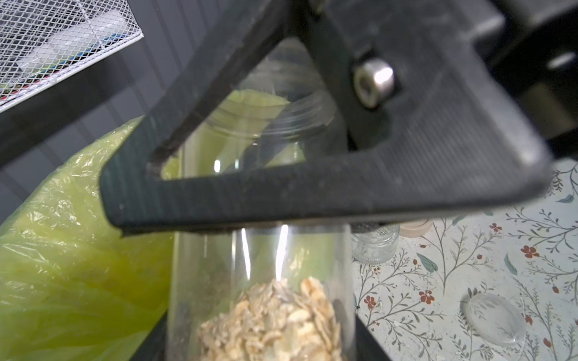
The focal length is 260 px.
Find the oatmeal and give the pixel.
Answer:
(272, 335)

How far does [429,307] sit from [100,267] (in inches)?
16.13

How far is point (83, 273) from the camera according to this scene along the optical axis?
21.0 centimetres

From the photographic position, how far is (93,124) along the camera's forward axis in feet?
1.256

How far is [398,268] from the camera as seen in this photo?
0.431m

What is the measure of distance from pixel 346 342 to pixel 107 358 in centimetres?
12.7

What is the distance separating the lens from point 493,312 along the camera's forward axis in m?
0.378

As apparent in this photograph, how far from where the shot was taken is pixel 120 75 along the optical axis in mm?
405

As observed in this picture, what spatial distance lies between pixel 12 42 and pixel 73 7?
78 millimetres

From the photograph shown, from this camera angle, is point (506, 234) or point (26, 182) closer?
point (26, 182)

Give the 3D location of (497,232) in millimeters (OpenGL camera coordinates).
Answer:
(320, -73, -451)

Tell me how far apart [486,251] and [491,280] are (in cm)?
4.4

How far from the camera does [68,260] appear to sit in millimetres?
204

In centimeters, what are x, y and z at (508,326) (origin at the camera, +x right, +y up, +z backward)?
(26.7, -16.8, -36.6)

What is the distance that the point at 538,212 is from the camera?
1.528 feet

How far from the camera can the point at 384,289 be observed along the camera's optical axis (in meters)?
0.412

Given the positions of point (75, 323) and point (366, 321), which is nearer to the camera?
point (75, 323)

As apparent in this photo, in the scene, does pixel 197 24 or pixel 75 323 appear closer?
pixel 75 323
